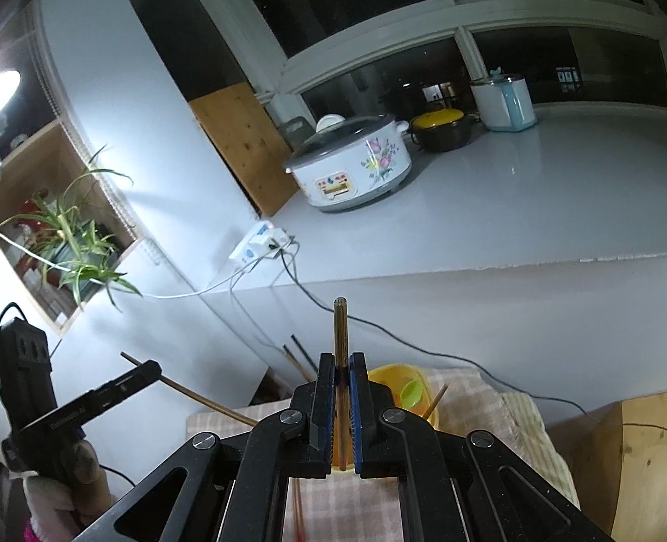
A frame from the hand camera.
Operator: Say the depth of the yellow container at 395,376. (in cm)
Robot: 31.4 cm
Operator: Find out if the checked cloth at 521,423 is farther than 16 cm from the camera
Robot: yes
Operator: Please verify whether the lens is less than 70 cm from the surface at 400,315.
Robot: yes
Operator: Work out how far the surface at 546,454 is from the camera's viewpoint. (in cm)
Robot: 21.6 cm
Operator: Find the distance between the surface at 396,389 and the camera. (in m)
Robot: 0.324 m
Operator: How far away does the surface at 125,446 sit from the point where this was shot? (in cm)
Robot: 39.9 cm
